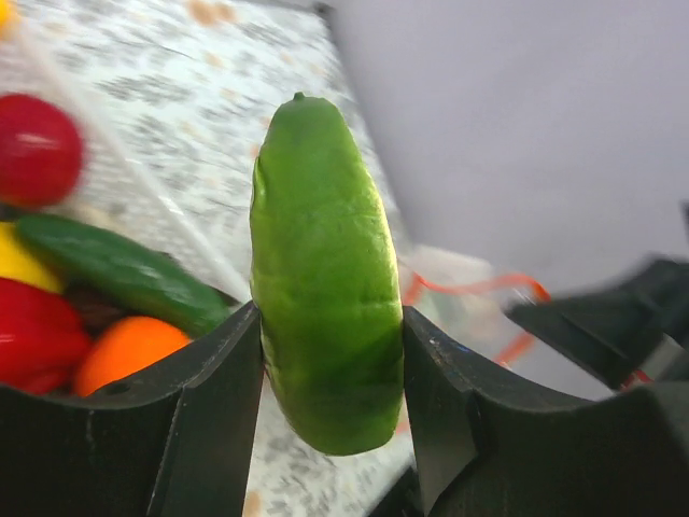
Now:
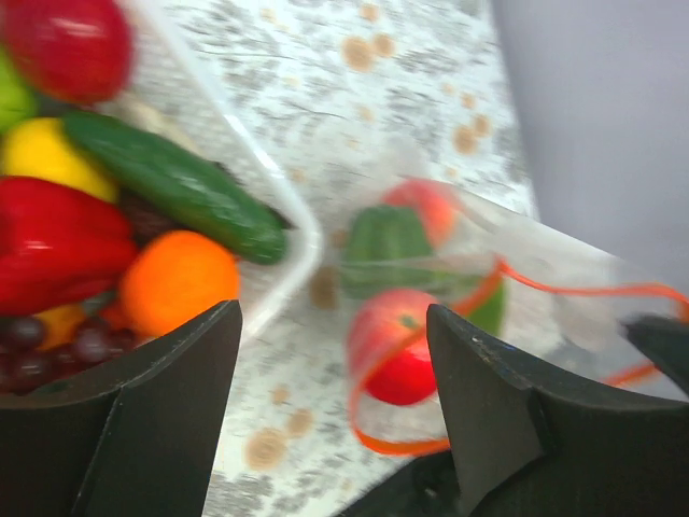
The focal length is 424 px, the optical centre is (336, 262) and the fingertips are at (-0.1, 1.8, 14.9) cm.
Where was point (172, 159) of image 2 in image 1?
[126, 251]
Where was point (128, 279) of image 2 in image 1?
[90, 367]
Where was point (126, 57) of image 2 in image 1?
[78, 164]
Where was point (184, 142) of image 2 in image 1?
[131, 236]
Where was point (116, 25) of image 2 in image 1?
[72, 138]
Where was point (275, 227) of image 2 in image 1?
[221, 306]
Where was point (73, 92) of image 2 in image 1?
[33, 196]
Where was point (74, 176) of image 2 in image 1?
[28, 273]
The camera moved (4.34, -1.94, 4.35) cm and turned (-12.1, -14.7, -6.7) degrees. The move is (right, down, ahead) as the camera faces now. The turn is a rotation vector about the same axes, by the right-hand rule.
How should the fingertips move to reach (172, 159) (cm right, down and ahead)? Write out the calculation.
Match in image 1: (126, 251)
Lens distortion: small
Without the rotation = (126, 251) rotated by (12.1, 14.7, 6.7) degrees = (252, 147)
Disparity in x = 252 - 172 = 80 px
Pixels from centre = 252 - 336 = -84 px
Depth = (focal length · move right - pixels from centre · move ahead) / disparity = (424 · 4.34 - (-84) · 4.35) / 80 = (1840.16 - (-365.4)) / 80 = 2205.56 / 80 = 27.6 cm
Right of the camera = (x - centre x) · depth / focal length = (172 - 336) · 27.6 / 424 = -10.7 cm
Down from the camera = (y - centre y) · depth / focal length = (159 - 262) · 27.6 / 424 = -6.7 cm
Offset = (right, down, depth) - fingertips = (-10.7, -6.7, 27.6) - (-0.1, 1.8, 14.9) = (-10.6, -8.5, 12.7) cm
Would the fingertips close on that exact spot? no
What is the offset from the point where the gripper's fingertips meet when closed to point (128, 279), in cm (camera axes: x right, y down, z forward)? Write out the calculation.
Match in image 1: (90, 367)
Lens distortion: small
Without the rotation = (90, 367) rotated by (12.1, 14.7, 6.7) degrees = (219, 250)
Disparity in x = 219 - 128 = 91 px
Pixels from centre = 219 - 336 = -117 px
Depth = (focal length · move right - pixels from centre · move ahead) / disparity = (424 · 4.34 - (-117) · 4.35) / 91 = (1840.16 - (-508.95)) / 91 = 2349.11 / 91 = 25.8 cm
Right of the camera = (x - centre x) · depth / focal length = (128 - 336) · 25.8 / 424 = -12.7 cm
Down from the camera = (y - centre y) · depth / focal length = (279 - 262) · 25.8 / 424 = 1.0 cm
Offset = (right, down, depth) - fingertips = (-12.7, 1.0, 25.8) - (-0.1, 1.8, 14.9) = (-12.6, -0.8, 10.9) cm
Would the fingertips close on that exact spot? no
